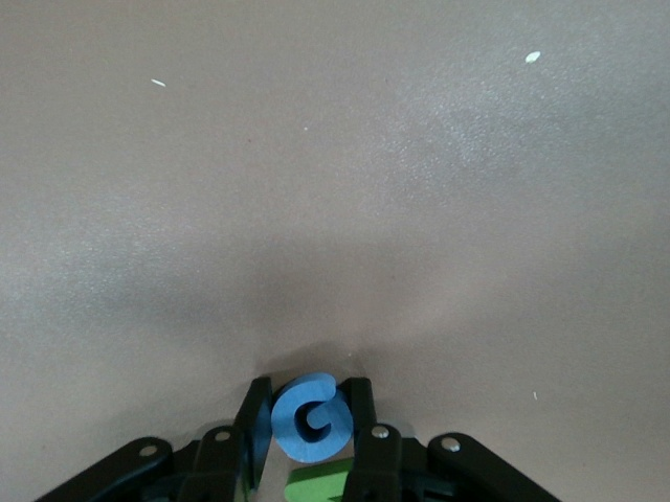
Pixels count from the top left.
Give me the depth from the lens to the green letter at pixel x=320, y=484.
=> About 154 mm.
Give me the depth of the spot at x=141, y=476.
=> About 100 mm.
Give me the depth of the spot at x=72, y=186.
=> About 151 mm.
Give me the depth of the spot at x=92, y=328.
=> About 156 mm.
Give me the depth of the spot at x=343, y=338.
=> About 154 mm.
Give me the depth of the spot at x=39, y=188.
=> About 151 mm.
